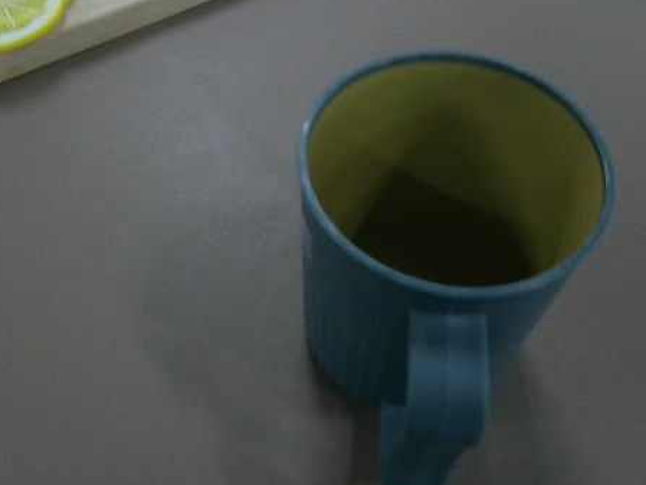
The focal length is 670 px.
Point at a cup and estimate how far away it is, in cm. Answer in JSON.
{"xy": [459, 183], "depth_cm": 23.1}
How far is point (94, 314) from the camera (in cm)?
25.1
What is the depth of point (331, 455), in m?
0.220
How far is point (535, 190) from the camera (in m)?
0.210
